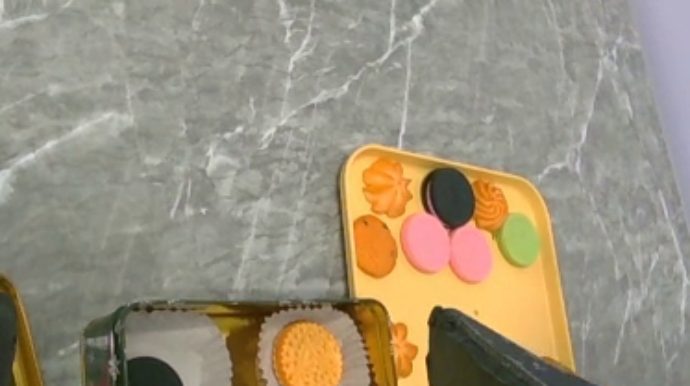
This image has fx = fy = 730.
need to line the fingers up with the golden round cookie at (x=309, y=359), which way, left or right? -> right
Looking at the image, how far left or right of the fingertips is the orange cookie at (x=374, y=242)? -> 9.1cm to the right
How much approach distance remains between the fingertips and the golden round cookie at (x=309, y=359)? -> about 13.8cm
